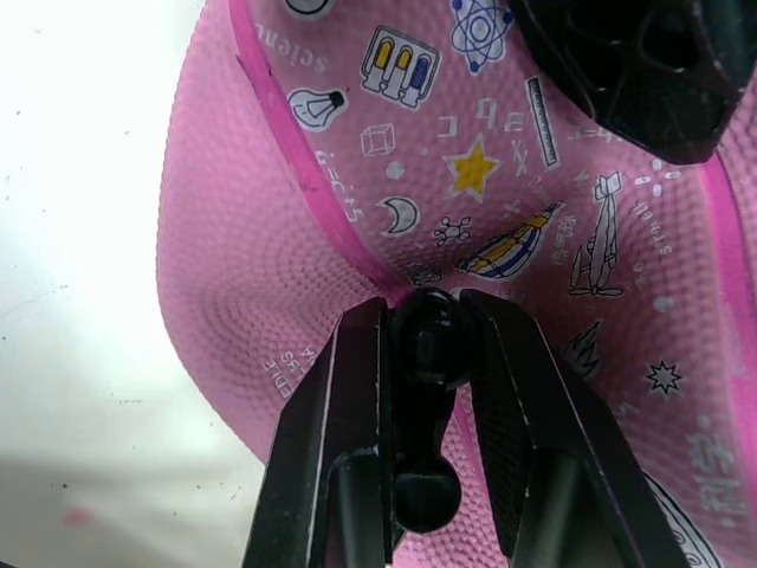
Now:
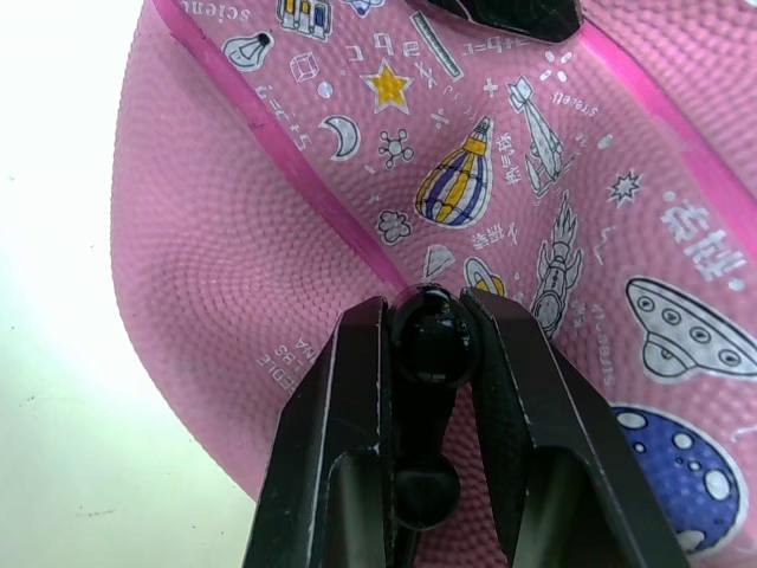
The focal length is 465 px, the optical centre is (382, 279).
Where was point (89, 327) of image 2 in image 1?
[111, 276]
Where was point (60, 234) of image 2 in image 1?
[81, 161]
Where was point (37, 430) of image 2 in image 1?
[58, 372]
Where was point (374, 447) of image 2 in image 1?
on the gripper
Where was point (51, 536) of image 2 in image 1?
[73, 468]
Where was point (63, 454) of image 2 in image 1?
[83, 399]
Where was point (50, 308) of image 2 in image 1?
[70, 248]
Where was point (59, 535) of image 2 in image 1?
[80, 468]
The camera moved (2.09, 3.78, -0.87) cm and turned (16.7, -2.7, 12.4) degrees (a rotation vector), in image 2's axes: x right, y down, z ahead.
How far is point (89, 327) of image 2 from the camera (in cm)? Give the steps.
Match in image 1: (111, 276)
Lens distortion: small
Without the rotation = (111, 276) rotated by (-16.7, 2.7, -12.4) degrees = (145, 472)
Shift in y = 472 - 327 = 145 px
Pixels from centre = 472 - 279 = 193 px
Depth = (focal length * move down - pixels from centre * move ahead) / shift = (465 * 3.78 - 193 * (-0.87)) / 145 = (1757.7 - (-167.91)) / 145 = 1925.61 / 145 = 13.3 cm
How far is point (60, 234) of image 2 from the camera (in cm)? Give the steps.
Match in image 1: (81, 161)
Lens distortion: small
Without the rotation = (81, 161) rotated by (-16.7, 2.7, -12.4) degrees = (111, 361)
Shift in y = 361 - 234 = 127 px
Pixels from centre = 361 - 279 = 82 px
Depth = (focal length * move down - pixels from centre * move ahead) / shift = (465 * 3.78 - 82 * (-0.87)) / 127 = (1757.7 - (-71.34)) / 127 = 1829.04 / 127 = 14.4 cm
